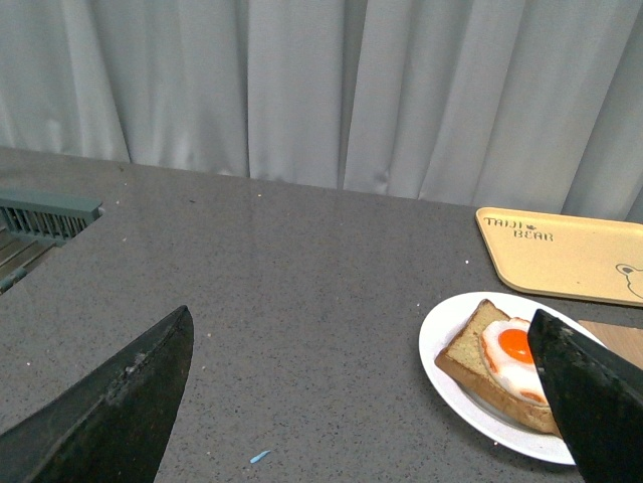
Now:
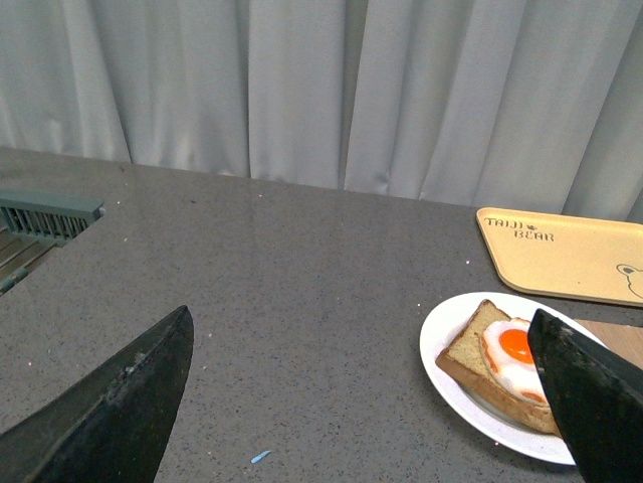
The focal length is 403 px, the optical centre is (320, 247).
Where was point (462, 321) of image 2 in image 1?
[461, 321]
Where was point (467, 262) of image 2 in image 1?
[466, 261]
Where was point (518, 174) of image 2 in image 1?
[518, 174]
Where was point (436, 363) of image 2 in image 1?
[435, 363]
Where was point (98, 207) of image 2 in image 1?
[98, 207]
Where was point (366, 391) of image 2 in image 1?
[365, 391]
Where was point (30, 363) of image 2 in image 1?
[29, 363]
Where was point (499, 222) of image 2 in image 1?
[499, 222]
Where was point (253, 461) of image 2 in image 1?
[252, 461]
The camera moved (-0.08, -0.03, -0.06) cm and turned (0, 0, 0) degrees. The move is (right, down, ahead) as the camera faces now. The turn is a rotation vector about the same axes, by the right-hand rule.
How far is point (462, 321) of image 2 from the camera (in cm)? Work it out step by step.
In image 1: (461, 321)
Lens distortion: small
With the camera's turn undone = (461, 321) rotated by (0, 0, 0) degrees = (461, 321)
Parallax in x = 461 - 462 = -1 px, too small to triangulate
Depth by eye ~ 44.8 cm
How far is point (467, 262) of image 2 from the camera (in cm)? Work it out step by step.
In image 1: (466, 261)
Lens distortion: small
With the camera's turn undone = (466, 261) rotated by (0, 0, 0) degrees = (466, 261)
Parallax in x = 466 - 467 = -1 px, too small to triangulate
Depth by eye ~ 58.7 cm
